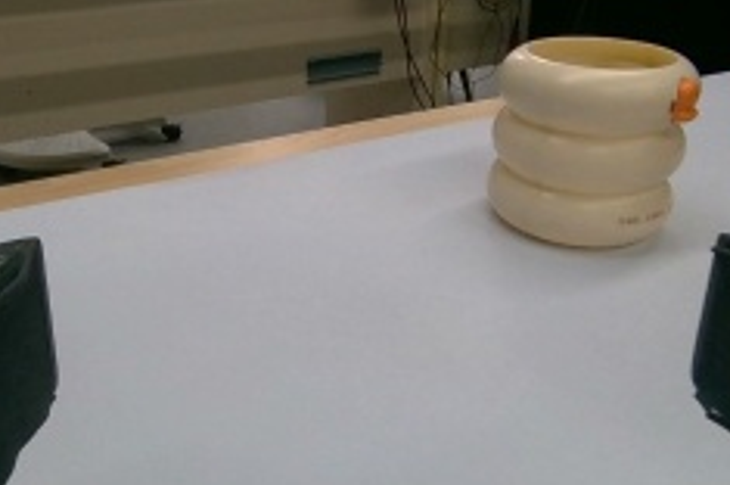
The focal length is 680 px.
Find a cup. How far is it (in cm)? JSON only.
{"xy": [588, 144], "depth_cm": 34.3}
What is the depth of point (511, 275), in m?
0.352
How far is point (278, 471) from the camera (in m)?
0.236
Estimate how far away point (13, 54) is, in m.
1.367
